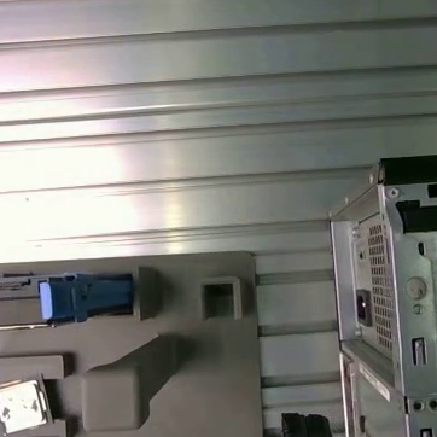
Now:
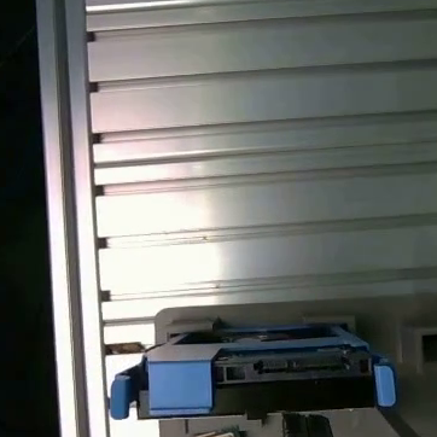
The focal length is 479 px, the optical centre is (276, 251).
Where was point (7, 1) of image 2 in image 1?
out of view
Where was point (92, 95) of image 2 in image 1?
out of view
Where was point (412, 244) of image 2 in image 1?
[221, 204]
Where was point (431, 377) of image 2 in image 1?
[236, 330]
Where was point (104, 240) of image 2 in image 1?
out of view
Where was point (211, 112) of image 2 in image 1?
[33, 79]
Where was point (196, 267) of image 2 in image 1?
[15, 225]
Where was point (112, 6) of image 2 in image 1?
out of view
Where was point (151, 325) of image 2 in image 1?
out of view
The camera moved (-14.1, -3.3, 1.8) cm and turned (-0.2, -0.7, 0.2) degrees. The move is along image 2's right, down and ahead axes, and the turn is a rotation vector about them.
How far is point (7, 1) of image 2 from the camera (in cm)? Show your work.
Same point in image 1: out of view, so can't triangulate
Estimated depth ≈ 118.6 cm
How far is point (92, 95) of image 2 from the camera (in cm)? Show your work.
Same point in image 1: out of view, so can't triangulate
Estimated depth ≈ 36.1 cm
